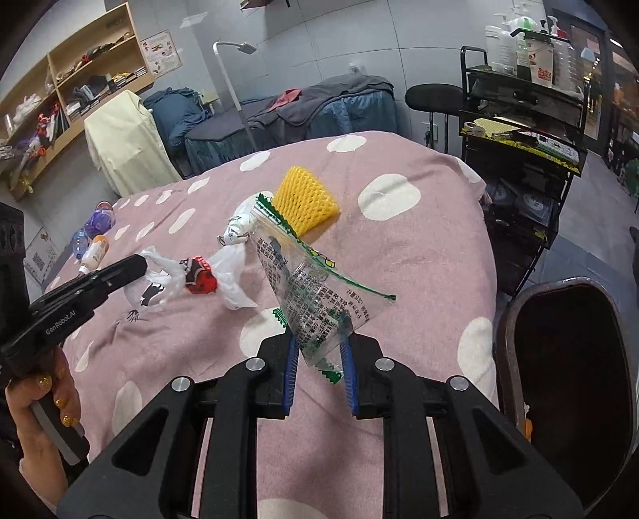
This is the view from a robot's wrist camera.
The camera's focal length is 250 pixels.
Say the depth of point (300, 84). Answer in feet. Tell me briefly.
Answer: Maybe 4.7 feet.
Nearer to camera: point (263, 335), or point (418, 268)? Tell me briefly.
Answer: Going with point (418, 268).
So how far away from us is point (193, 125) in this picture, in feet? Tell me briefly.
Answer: 5.8 feet, roughly.
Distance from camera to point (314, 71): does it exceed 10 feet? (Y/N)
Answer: N
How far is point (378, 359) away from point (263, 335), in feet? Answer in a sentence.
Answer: That's roughly 0.5 feet.
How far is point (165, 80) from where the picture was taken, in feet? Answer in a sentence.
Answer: Its depth is about 5.8 feet.
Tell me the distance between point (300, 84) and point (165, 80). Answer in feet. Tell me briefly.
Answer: roughly 5.8 feet
